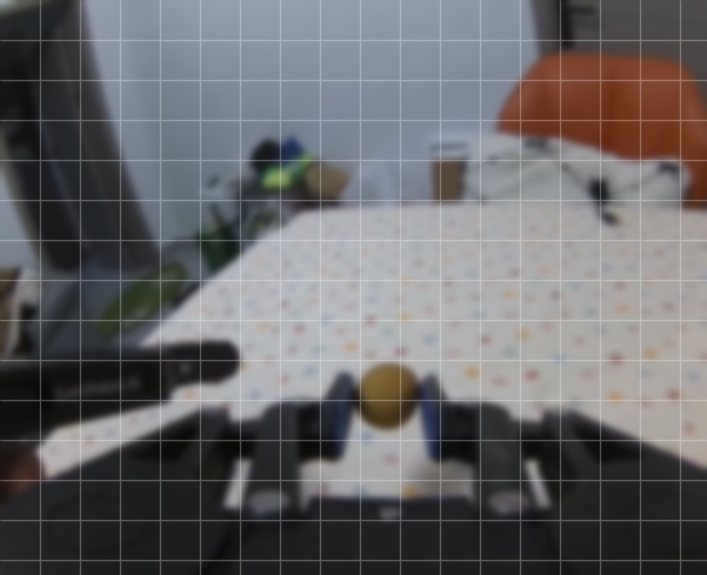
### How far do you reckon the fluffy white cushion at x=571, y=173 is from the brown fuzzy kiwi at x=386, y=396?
roughly 70.0cm

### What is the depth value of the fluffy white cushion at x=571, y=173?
It's roughly 65.7cm from the lens.

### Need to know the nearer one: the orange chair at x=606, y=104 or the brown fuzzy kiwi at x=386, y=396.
The closer one is the brown fuzzy kiwi.

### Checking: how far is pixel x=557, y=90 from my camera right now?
That's 72.0cm.

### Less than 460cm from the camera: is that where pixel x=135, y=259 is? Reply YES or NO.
YES

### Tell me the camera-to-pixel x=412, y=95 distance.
I'd say 152.1cm.

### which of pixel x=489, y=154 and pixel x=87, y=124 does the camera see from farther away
Pixel x=87, y=124, I'd say.

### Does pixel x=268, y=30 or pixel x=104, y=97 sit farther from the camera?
Pixel x=104, y=97 is further.

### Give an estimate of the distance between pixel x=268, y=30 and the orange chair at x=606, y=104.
roughly 153.4cm

